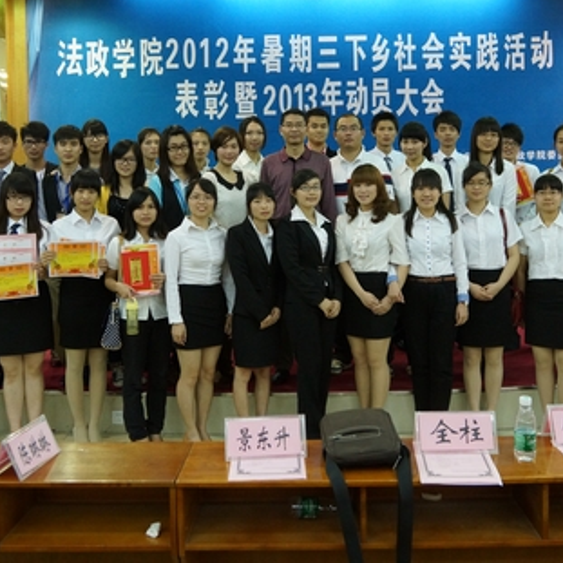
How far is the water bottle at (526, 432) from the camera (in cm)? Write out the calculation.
Edge pixels: (525, 395), (525, 461)
Real size ≈ 22.2 cm
Apparent size = 461 - 395 = 66 px
Focal length ≈ 750 px
Depth = focal length × real size / apparent size = 750 × 22.2 / 66 = 252.3 cm
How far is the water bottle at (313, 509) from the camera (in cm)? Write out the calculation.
Edge pixels: (290, 507), (336, 508)
Real size ≈ 13.1 cm
Apparent size = √((336 - 290)² + (508 - 507)²) = 46 px
Depth = focal length × real size / apparent size = 750 × 13.1 / 46 = 213.6 cm
